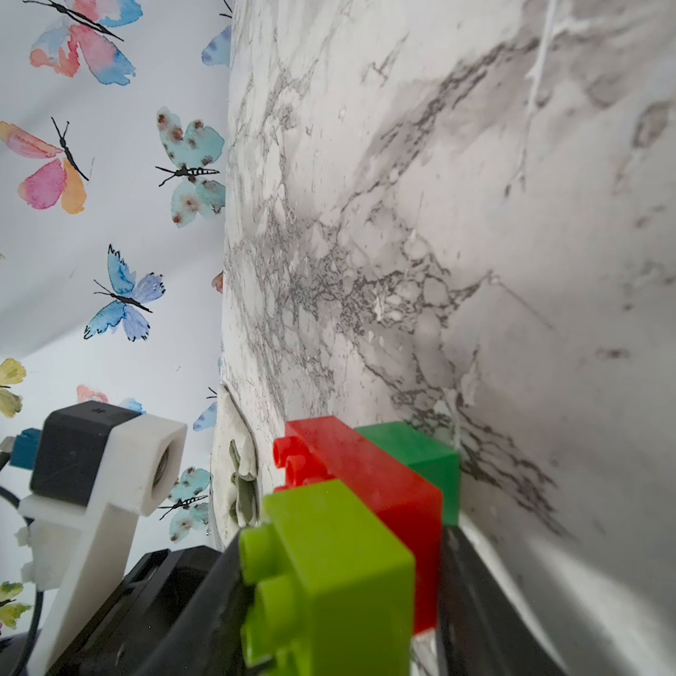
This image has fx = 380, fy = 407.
The gap between the jaw tips and the lime green brick at [330, 569] is about 4 centimetres.
